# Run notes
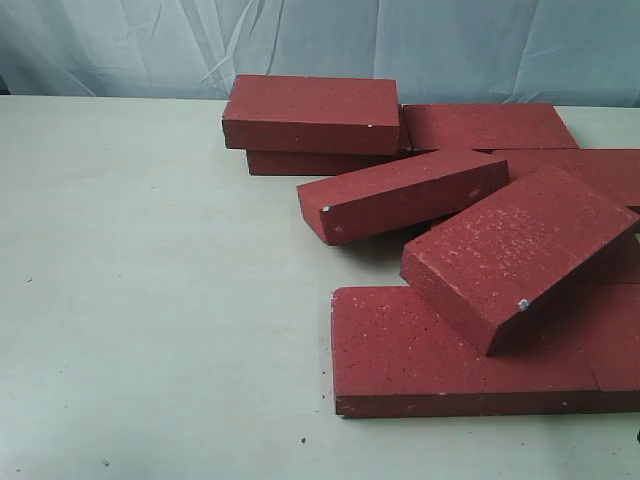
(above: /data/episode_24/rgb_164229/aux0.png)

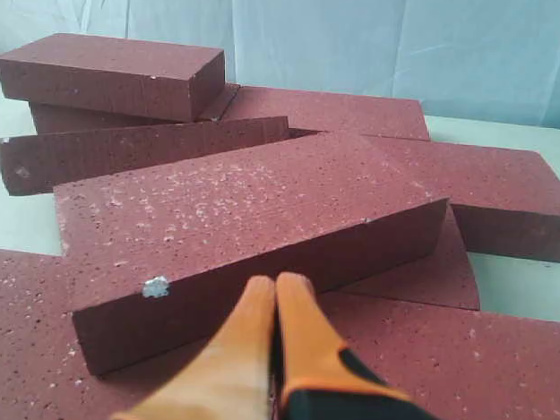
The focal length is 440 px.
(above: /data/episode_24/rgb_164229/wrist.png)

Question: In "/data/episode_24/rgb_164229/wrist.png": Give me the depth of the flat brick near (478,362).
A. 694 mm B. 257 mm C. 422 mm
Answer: B.

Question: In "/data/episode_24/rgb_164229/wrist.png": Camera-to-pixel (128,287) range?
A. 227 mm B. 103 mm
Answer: A.

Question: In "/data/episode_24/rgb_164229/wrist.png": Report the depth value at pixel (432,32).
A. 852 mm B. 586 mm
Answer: B.

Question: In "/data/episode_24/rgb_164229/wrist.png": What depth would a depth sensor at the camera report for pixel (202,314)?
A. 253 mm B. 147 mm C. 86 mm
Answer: A.

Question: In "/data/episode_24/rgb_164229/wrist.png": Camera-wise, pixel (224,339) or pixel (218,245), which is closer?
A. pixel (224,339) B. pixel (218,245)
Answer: A.

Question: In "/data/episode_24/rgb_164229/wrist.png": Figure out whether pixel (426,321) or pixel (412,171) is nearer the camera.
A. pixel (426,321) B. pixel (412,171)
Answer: A.

